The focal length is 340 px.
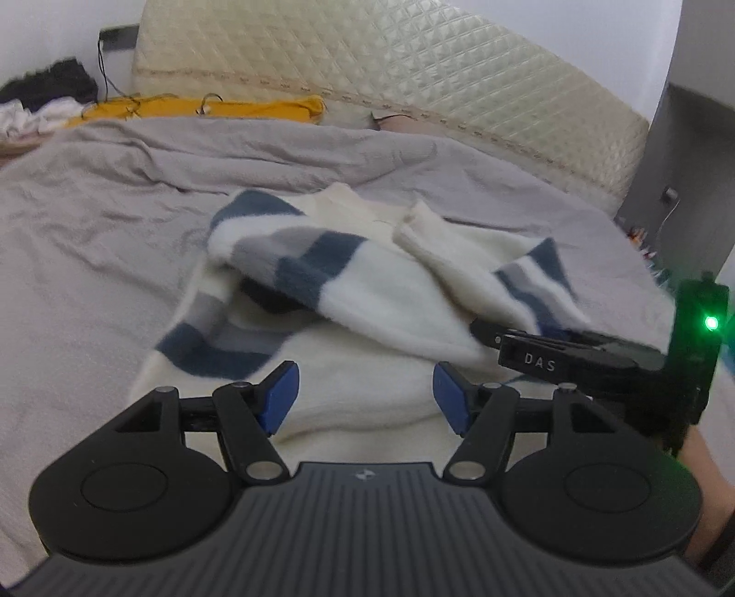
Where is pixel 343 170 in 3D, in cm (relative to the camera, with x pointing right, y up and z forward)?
(-5.0, 20.9, 62.0)

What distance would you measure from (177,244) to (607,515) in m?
0.44

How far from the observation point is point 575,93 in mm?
902

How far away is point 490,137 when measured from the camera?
38.08 inches

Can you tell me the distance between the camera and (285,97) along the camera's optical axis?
823 mm

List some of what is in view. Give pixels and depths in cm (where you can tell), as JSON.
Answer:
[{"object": "sweater", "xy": [368, 294]}, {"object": "grey bed", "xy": [92, 221], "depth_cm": 33.8}]

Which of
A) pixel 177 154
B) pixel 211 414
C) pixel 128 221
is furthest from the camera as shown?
pixel 177 154

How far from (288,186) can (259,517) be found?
584mm

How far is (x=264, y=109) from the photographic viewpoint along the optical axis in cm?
75.0

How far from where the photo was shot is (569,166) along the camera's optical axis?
41.05 inches

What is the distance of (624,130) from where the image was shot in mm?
983

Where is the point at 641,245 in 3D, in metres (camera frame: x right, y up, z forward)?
(1.244, 0.175, 1.225)

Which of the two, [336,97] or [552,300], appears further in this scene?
[336,97]

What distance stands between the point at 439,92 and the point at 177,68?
758 mm

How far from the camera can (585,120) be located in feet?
3.13

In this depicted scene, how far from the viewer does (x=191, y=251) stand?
0.37m

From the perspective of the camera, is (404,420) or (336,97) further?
(336,97)

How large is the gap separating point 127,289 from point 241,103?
65.8cm
